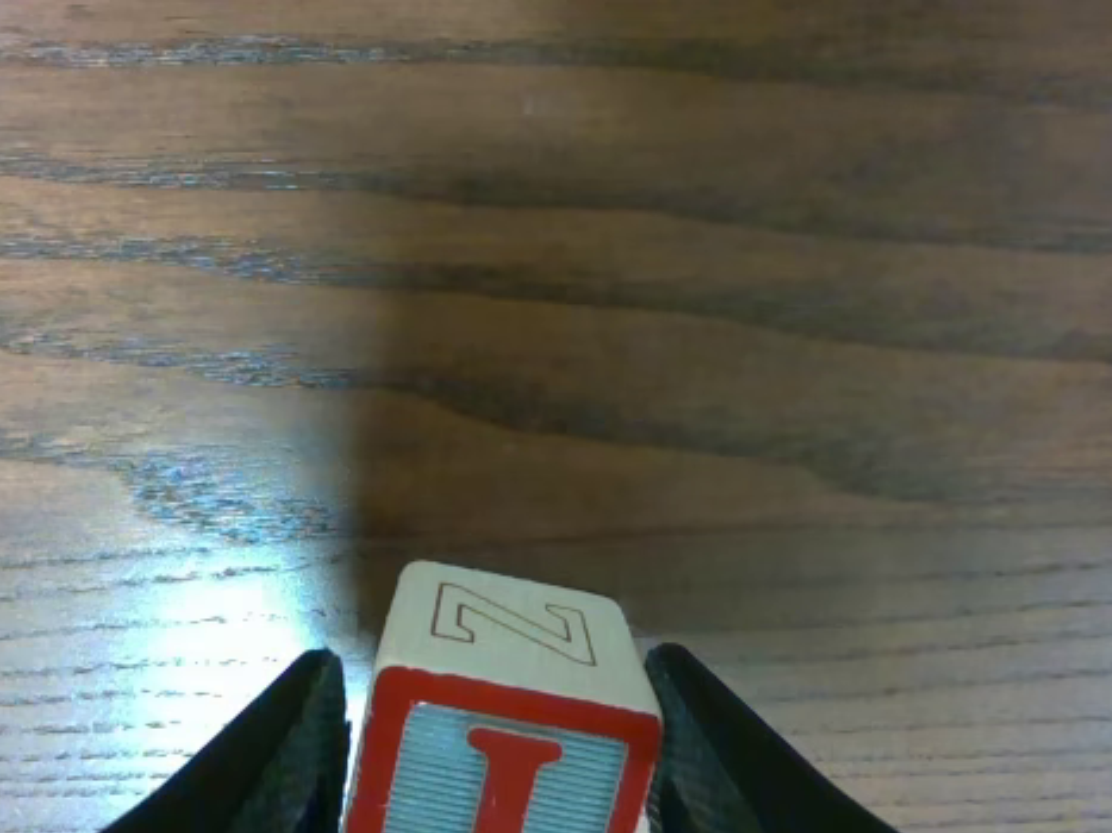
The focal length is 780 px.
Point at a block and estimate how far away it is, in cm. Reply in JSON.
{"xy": [508, 750], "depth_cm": 7.7}
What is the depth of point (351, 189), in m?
0.10
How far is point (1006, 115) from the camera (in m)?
0.10
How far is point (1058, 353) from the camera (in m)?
0.10
